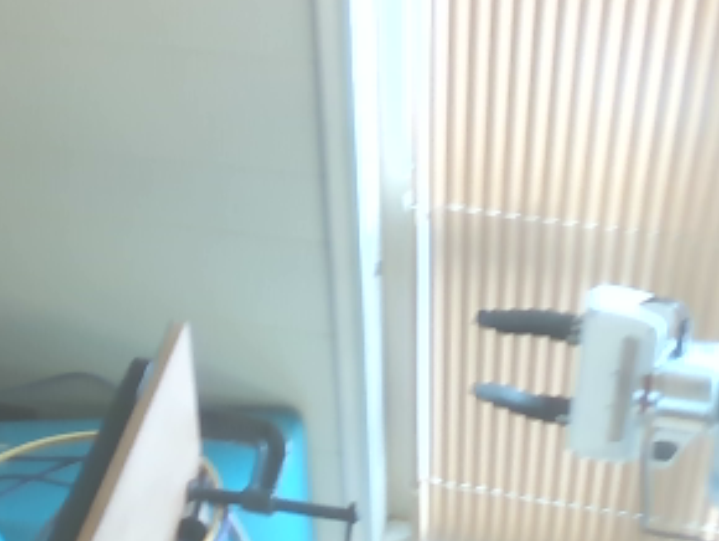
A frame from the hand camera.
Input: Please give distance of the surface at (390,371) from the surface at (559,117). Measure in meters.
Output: 0.53 m
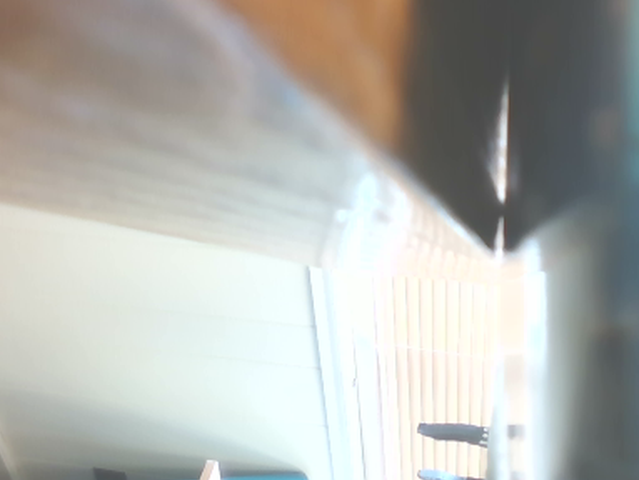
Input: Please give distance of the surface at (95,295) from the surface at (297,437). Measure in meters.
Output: 0.53 m
